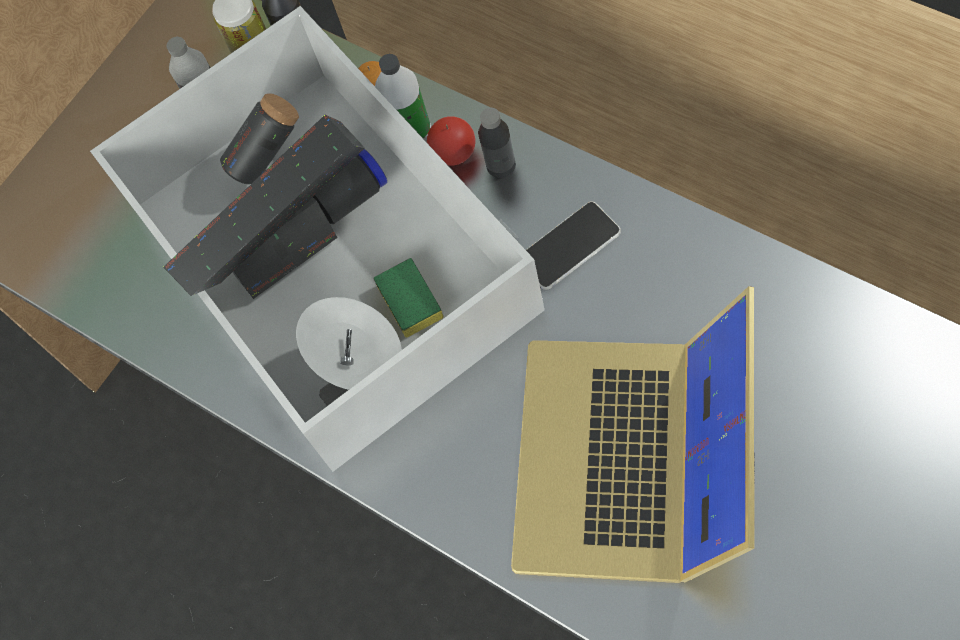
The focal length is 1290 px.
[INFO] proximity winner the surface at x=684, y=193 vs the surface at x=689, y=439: the surface at x=689, y=439
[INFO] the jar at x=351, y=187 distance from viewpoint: 6.6 feet
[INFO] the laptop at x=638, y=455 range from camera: 6.0 feet
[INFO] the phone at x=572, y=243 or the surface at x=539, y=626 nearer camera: the phone at x=572, y=243
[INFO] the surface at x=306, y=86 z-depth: 7.2 feet
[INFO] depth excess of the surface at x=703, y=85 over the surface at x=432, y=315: 1.2 feet
